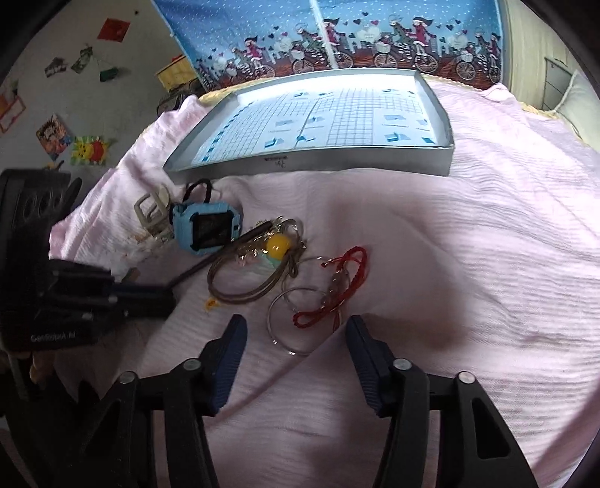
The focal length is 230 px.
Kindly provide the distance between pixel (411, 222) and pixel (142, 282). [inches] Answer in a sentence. The real-world distance between pixel (411, 222) and pixel (142, 282) is approximately 8.6 inches.
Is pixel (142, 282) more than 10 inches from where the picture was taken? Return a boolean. false
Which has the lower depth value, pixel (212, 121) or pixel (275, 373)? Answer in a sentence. Between pixel (212, 121) and pixel (275, 373), the one closer to the camera is pixel (275, 373).
